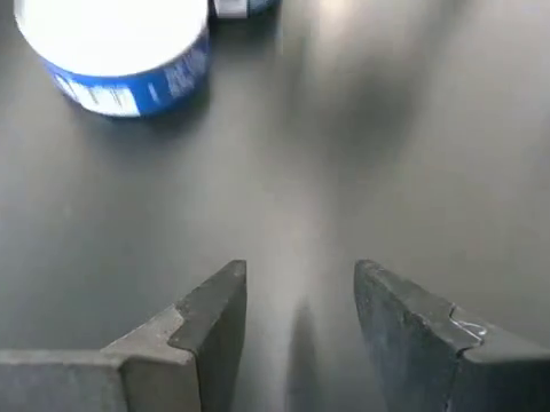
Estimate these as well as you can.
**Question:** What's the z-distance of the blue tin near [117, 52] from the camera? Reply in plain English.
**Answer:** I'd estimate 16.5 centimeters.

**Question:** What's the z-distance of pixel [188, 338] from the camera? Reply in plain English.
**Answer:** I'd estimate 6.1 centimeters.

**Question:** What's the z-distance of pixel [219, 229] from the camera? Reply in plain English.
**Answer:** I'd estimate 17.0 centimeters.

